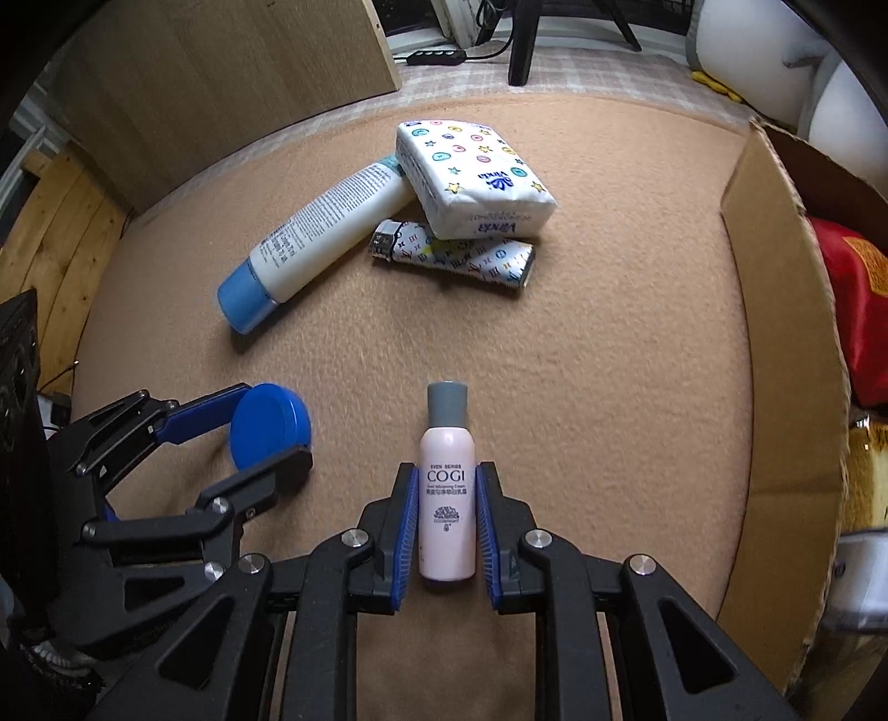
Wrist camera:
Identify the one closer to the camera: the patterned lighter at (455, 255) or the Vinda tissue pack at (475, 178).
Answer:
The nearer one is the Vinda tissue pack.
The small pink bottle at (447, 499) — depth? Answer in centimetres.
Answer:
Somewhere near 10.8 centimetres.
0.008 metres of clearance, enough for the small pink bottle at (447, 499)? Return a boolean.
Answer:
false
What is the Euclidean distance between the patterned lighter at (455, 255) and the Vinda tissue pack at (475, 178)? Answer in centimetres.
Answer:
Roughly 3.7 centimetres.
